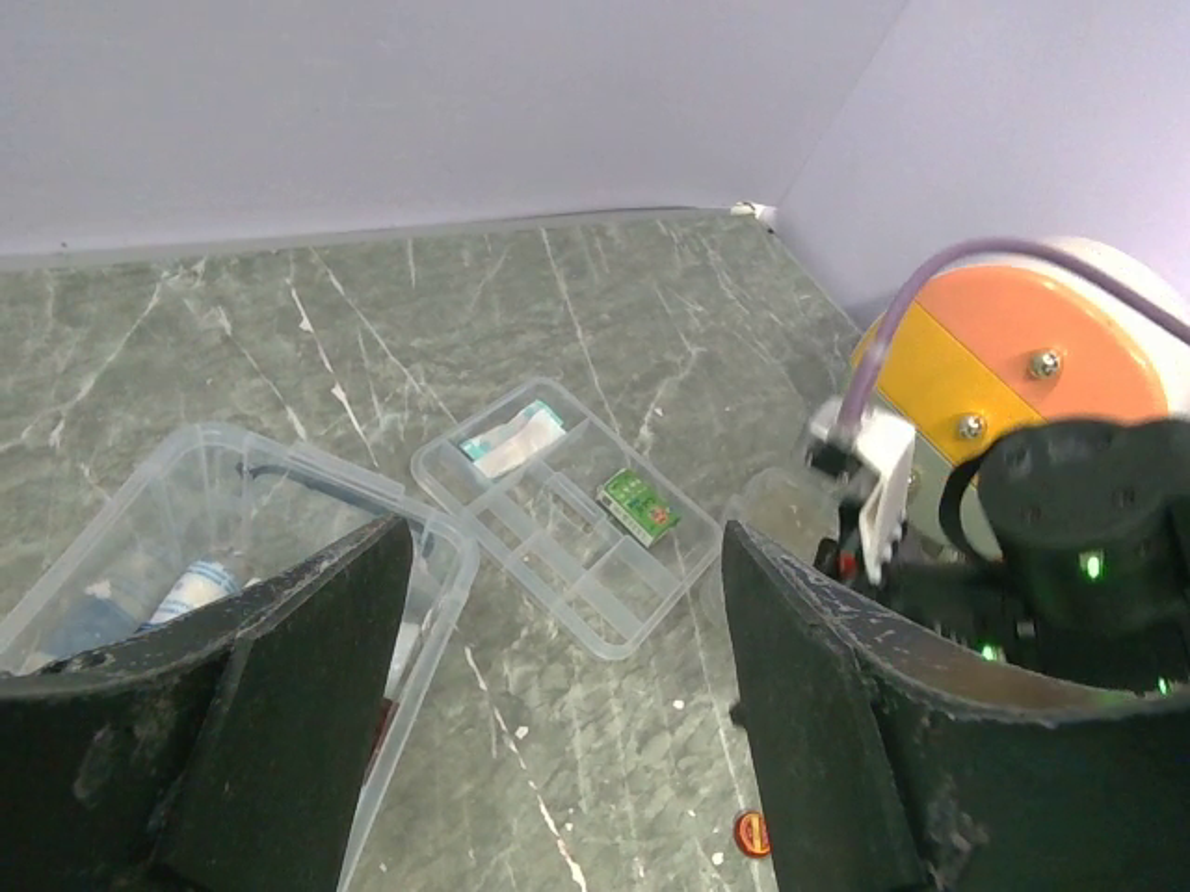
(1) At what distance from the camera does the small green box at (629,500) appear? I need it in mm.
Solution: Looks like 584 mm.
